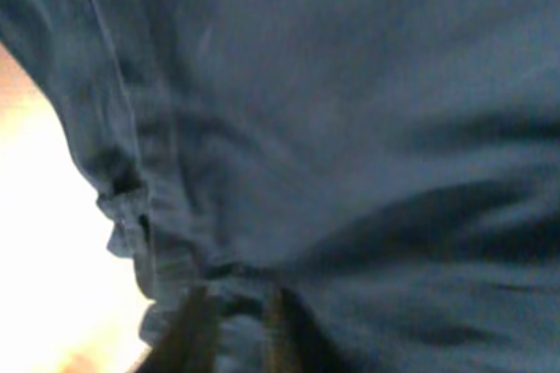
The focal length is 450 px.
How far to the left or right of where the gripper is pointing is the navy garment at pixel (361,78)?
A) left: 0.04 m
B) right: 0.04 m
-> B
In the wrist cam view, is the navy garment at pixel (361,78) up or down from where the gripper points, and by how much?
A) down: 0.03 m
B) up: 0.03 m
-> B
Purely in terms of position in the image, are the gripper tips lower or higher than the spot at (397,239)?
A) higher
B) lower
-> B
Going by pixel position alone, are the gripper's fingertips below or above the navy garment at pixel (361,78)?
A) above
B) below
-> B
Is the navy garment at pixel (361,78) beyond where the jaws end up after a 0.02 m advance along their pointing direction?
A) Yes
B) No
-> A
